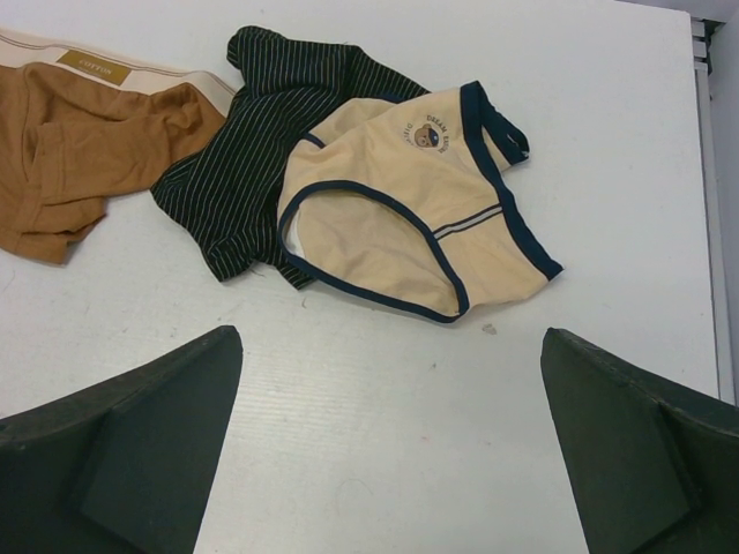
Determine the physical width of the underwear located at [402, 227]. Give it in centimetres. The underwear located at [402, 227] has a width of 18.4 centimetres.
